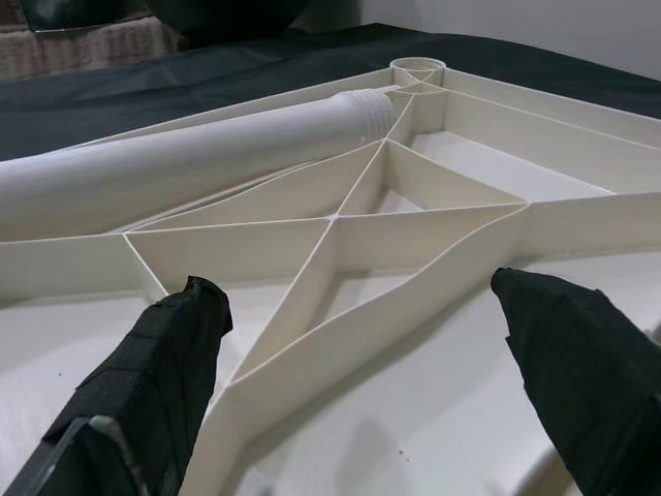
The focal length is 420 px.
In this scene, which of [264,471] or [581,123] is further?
[581,123]

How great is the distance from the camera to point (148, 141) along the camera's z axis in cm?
23.0

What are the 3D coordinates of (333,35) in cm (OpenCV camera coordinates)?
(-0.3, -37.2, 75.8)

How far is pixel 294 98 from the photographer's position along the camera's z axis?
0.347m

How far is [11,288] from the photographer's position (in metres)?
0.197

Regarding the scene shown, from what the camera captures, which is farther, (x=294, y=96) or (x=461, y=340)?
(x=294, y=96)

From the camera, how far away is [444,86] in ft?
1.319

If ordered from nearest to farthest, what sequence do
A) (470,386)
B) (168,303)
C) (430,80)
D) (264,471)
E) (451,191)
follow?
(168,303) < (264,471) < (470,386) < (451,191) < (430,80)

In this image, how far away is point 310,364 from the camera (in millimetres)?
148

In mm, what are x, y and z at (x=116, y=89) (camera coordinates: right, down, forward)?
(-262, -183, 502)

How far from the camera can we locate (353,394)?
15.7 cm

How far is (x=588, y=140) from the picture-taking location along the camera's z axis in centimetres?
28.7

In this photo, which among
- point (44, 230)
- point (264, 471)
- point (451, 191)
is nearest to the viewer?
point (264, 471)

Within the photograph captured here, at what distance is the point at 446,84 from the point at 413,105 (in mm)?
71

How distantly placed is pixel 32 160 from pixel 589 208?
0.927ft

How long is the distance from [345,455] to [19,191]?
189 millimetres

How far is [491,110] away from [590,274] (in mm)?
179

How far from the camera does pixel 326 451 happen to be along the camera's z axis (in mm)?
140

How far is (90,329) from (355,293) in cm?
12.1

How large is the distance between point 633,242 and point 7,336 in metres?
0.308

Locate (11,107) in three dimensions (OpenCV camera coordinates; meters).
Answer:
(-0.351, -0.145, 0.455)

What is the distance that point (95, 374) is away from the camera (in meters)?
0.063

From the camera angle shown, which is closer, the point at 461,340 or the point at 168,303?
the point at 168,303
